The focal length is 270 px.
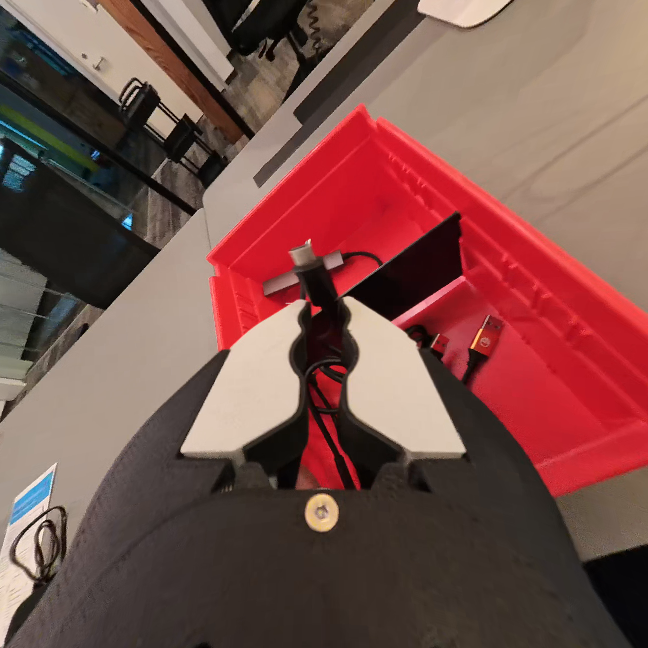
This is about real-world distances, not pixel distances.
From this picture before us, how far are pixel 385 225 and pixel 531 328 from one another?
182 mm

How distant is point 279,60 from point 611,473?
3546mm

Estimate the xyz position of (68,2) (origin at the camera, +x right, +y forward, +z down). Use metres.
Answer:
(-2.253, 2.396, -2.833)

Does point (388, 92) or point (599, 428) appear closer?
point (599, 428)

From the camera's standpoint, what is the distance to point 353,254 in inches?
11.85

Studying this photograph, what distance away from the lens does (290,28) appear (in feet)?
4.822

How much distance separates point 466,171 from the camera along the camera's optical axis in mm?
275

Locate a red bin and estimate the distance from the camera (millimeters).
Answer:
(525, 280), 150 millimeters

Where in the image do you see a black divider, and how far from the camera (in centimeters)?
(413, 266), 19.7 centimeters

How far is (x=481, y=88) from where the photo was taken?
29.9cm

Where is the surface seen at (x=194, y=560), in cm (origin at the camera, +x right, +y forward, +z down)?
(-2.1, 4.3, 3.8)

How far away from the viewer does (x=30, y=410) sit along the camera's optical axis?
2.811ft

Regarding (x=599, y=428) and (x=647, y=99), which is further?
(x=647, y=99)

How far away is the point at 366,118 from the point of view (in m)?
0.236

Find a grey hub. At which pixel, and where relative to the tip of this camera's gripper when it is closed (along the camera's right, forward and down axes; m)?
[277, 285], offset (-0.057, 0.185, -0.037)

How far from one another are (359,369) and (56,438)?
92.2 centimetres

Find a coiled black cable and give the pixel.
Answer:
[35,540]

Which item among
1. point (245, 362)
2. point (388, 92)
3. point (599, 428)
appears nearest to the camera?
point (245, 362)

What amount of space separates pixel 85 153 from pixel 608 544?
20.920 feet

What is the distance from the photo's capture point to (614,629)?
1.59 inches

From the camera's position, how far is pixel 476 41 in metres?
0.327
